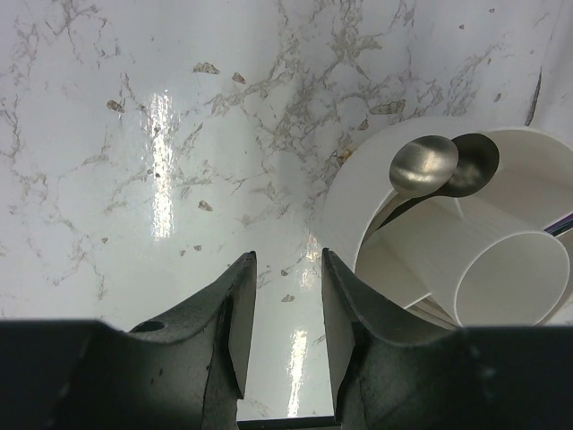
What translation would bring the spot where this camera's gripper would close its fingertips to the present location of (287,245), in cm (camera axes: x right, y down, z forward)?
(-0.1, 0.5, 12.6)

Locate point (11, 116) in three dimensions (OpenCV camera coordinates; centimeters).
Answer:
(-17.2, -6.1, 21.3)

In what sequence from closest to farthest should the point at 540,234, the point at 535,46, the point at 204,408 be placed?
the point at 204,408
the point at 540,234
the point at 535,46

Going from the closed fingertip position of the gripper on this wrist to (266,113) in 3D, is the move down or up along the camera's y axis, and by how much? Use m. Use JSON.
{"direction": "up", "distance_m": 0.088}

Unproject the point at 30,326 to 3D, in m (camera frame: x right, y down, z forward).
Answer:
(-0.026, 0.011, 0.034)

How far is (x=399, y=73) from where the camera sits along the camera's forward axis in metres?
0.242

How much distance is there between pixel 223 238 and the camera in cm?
26.5

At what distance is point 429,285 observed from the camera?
0.613 feet

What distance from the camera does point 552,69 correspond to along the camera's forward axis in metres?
0.259

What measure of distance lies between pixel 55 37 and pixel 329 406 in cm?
37.1

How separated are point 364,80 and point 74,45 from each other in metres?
0.182

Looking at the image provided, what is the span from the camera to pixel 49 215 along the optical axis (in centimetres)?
23.7

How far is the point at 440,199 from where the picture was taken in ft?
0.643

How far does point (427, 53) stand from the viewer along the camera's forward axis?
240 mm

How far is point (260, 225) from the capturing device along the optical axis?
0.871ft

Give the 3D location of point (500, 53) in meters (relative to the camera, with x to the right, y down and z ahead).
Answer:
(0.149, -0.117, 0.248)

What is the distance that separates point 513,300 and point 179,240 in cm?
21.5

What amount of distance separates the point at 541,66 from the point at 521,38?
0.028m

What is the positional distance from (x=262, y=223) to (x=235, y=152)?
57 mm

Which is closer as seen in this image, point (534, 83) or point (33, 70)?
point (33, 70)

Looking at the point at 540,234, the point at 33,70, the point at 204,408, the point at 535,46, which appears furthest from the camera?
the point at 535,46

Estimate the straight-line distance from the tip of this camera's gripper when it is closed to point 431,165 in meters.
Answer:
0.076

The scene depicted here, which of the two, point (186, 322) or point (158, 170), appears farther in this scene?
point (158, 170)

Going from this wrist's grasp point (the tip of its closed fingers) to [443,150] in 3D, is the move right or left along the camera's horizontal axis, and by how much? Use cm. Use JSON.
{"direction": "right", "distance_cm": 6.8}

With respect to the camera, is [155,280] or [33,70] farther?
[155,280]

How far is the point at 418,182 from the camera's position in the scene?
159 mm

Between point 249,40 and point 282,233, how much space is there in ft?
0.443
